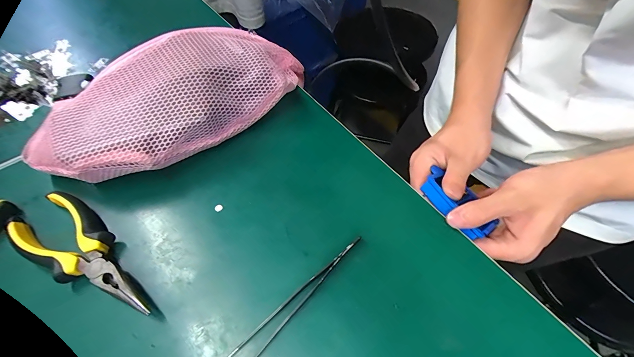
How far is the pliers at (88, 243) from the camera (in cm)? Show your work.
Edge pixels: (0, 199), (151, 313)
True size parallel to the image plane: about 15.3 cm
Size in pixels = sqrt((151 - 0)^2 + (313 - 199)^2) = 189 px
Focal length: about 290 px
Depth = focal length * true size / size in pixels = 290 * 15.3 / 189 = 23.5 cm
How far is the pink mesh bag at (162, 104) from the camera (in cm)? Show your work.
Edge pixels: (31, 168), (277, 46)
True size parallel to the image plane: about 28.5 cm
Size in pixels = sqrt((277 - 31)^2 + (168 - 46)^2) = 275 px
Depth = focal length * true size / size in pixels = 290 * 28.5 / 275 = 30.1 cm
